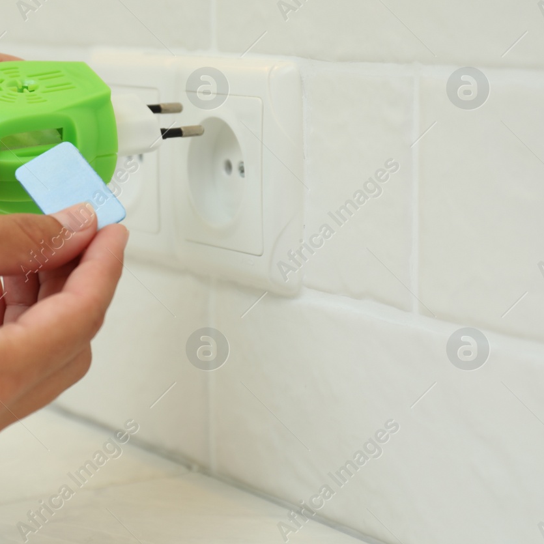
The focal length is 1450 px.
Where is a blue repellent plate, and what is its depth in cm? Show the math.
Location: (68, 184)
Edges: (25, 163), (124, 212)
Span in pixels = sqrt((124 - 25)**2 + (212 - 163)**2) = 110 px
Real span ~ 3.4 cm
Depth = focal length * real span / span in pixels = 1450 * 3.4 / 110 = 44.8 cm
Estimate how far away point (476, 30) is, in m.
0.424
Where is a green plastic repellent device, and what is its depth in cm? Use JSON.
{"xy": [25, 118], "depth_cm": 45.5}
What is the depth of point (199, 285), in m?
0.533
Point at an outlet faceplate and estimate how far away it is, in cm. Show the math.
Location: (216, 167)
Edges: (191, 58), (247, 283)
Span in pixels = sqrt((247 - 191)**2 + (283 - 58)**2) = 232 px
Real span ~ 8.2 cm
Depth = focal length * real span / span in pixels = 1450 * 8.2 / 232 = 51.2 cm
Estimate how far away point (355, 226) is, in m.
0.468
